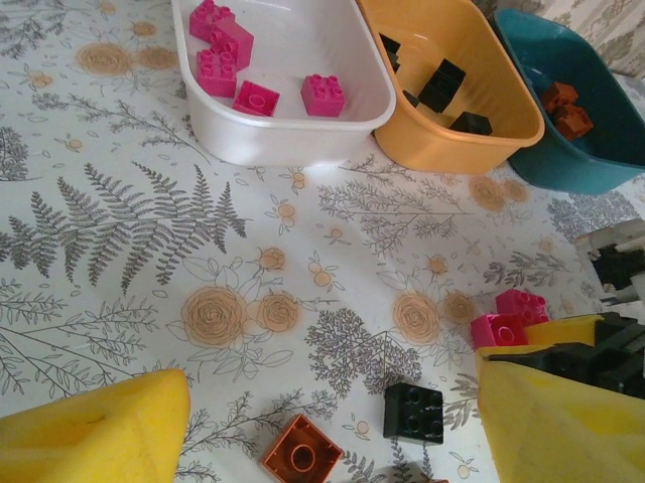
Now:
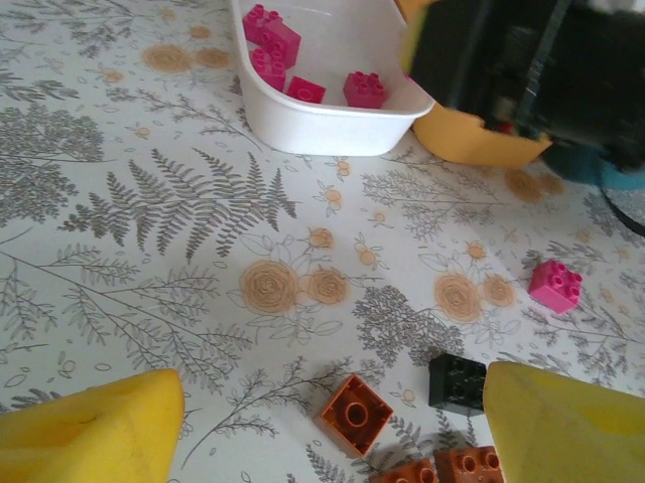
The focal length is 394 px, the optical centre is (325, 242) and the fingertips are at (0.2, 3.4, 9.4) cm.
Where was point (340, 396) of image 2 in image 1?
[288, 437]
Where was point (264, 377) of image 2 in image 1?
[206, 418]
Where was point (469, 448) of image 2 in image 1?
[425, 480]
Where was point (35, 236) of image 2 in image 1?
out of view
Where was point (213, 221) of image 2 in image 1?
[153, 245]
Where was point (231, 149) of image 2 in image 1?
[175, 162]
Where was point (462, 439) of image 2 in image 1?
[417, 470]
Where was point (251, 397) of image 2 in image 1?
[191, 442]
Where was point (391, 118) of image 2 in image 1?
[349, 129]
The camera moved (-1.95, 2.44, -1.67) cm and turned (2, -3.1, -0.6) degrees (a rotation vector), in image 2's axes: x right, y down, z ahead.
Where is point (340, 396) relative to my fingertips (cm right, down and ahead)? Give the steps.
Match in image 1: (288, 437)
Lens distortion: small
Corrected for the turn = (288, 437) rotated by (-2, 3.1, 0.6) degrees = (307, 453)
Shift in y = 453 - 396 = 57 px
Pixels from centre = 453 - 242 = 211 px
Depth = (focal length · move down - pixels from centre · move ahead) / shift = (394 · 2.44 - 211 · (-1.67)) / 57 = (961.36 - (-352.37)) / 57 = 1313.73 / 57 = 23.0 cm
Right of the camera = (x - centre x) · depth / focal length = (340 - 325) · 23.0 / 394 = 0.9 cm
Down from the camera = (y - centre y) · depth / focal length = (396 - 242) · 23.0 / 394 = 9.0 cm
Offset = (right, down, depth) - fingertips = (0.9, 9.0, 23.0) - (0.2, 3.4, 9.4) = (0.7, 5.6, 13.6) cm
If I closed now, would that point be between the fingertips? no
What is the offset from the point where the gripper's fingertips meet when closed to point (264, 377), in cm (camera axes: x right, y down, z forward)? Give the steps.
Match in image 1: (206, 418)
Lens distortion: small
Corrected for the turn = (206, 418) rotated by (-2, 3.1, 0.6) degrees = (225, 431)
Shift in y = 431 - 377 = 54 px
Pixels from centre = 431 - 242 = 189 px
Depth = (focal length · move down - pixels from centre · move ahead) / shift = (394 · 2.44 - 189 · (-1.67)) / 54 = (961.36 - (-315.63)) / 54 = 1276.99 / 54 = 23.6 cm
Right of the camera = (x - centre x) · depth / focal length = (264 - 325) · 23.6 / 394 = -3.7 cm
Down from the camera = (y - centre y) · depth / focal length = (377 - 242) · 23.6 / 394 = 8.1 cm
Offset = (right, down, depth) - fingertips = (-3.7, 8.1, 23.6) - (0.2, 3.4, 9.4) = (-3.9, 4.7, 14.2) cm
If I closed now, would that point be between the fingertips? no
